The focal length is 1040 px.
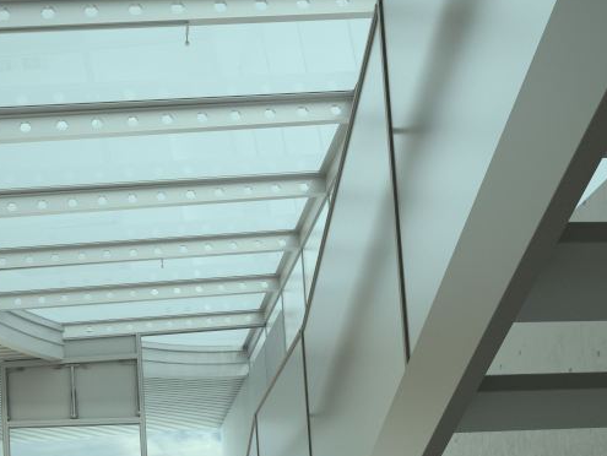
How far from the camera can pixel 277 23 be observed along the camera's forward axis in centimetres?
872

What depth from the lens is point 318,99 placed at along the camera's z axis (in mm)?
9941

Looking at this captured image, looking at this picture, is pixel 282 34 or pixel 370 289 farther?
pixel 282 34

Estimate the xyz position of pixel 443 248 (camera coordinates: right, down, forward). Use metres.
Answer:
(0.30, 0.05, 2.36)

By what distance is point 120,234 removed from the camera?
1249cm

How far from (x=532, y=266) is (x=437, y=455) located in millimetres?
700

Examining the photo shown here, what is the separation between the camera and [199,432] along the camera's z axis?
15.5 m

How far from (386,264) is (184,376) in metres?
13.2

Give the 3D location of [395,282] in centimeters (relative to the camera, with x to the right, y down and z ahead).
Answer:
(24, 14, 275)

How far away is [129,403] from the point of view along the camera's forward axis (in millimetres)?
15506

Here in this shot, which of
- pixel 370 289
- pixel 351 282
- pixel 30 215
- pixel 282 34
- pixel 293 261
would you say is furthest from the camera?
pixel 293 261

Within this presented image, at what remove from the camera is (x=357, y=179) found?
319cm

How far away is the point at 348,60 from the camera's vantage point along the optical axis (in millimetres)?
9416

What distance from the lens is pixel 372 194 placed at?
9.87ft

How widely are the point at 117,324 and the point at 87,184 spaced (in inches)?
205

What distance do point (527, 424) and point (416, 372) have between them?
0.46 meters

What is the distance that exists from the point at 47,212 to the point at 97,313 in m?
4.67

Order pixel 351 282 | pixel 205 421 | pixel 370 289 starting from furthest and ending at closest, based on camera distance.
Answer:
pixel 205 421 > pixel 351 282 > pixel 370 289

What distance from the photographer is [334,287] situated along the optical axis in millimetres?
3503

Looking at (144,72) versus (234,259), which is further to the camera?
(234,259)

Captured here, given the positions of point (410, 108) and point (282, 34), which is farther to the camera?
point (282, 34)

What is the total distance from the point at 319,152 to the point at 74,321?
6.17 meters

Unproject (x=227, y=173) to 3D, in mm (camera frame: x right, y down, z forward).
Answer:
(-781, -520, 11258)
